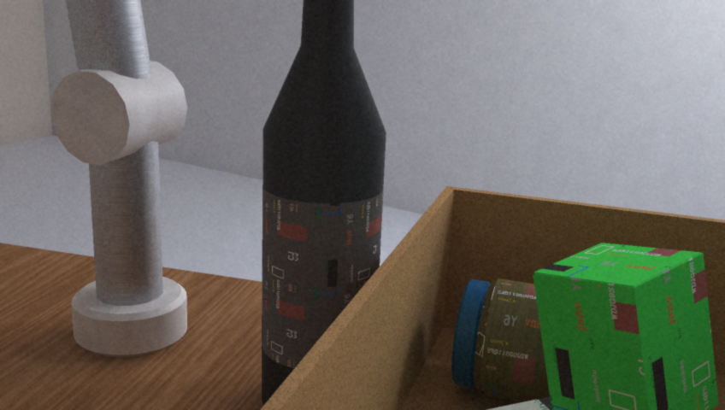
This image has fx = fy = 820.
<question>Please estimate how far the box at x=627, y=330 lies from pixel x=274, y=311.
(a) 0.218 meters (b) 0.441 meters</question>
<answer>(a) 0.218 meters</answer>
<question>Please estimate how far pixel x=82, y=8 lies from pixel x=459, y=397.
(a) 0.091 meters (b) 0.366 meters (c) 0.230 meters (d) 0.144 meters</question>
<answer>(b) 0.366 meters</answer>
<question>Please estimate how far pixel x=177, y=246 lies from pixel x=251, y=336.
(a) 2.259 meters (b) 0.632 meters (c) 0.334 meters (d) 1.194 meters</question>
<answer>(a) 2.259 meters</answer>
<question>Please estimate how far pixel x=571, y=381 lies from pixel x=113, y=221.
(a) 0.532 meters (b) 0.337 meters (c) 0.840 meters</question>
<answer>(b) 0.337 meters</answer>
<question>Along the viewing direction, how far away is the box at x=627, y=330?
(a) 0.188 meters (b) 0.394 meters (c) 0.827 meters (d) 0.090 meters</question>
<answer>(b) 0.394 meters</answer>
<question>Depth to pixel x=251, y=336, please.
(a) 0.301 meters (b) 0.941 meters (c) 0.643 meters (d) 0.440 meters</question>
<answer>(c) 0.643 meters</answer>
